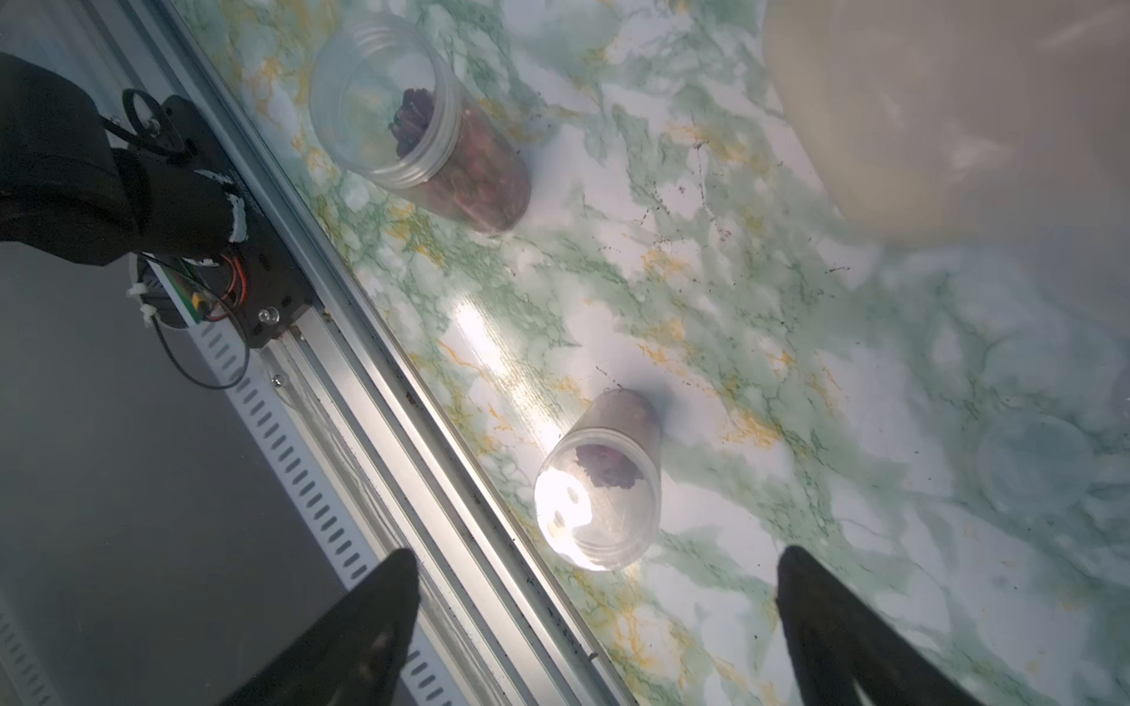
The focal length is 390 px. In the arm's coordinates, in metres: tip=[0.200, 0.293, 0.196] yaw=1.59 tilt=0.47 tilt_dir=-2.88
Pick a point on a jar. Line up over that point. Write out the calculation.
Jar: at (402, 126)
Spot straight below the gripper: (610, 470)
Error right in the picture ≈ -0.095 m
Error up in the picture ≈ 0.143 m
Picture right, in the arm's axes = (cos(yaw), sin(yaw)) = (cos(1.59), sin(1.59)) = (-0.019, 1.000)
Picture up, in the arm's axes = (-sin(yaw), cos(yaw)) = (-1.000, -0.019)
Move = error right × picture right + error up × picture up = -0.095 × (-0.019, 1.000) + 0.143 × (-1.000, -0.019) = (-0.141, -0.098) m
Target = tip + move = (0.200, 0.293) + (-0.141, -0.098) = (0.059, 0.195) m
Distance to move = √((-0.141)² + (-0.098)²) = 0.172 m
Lined up to begin with (within 0.02 m)? 0.172 ≥ 0.02, so no
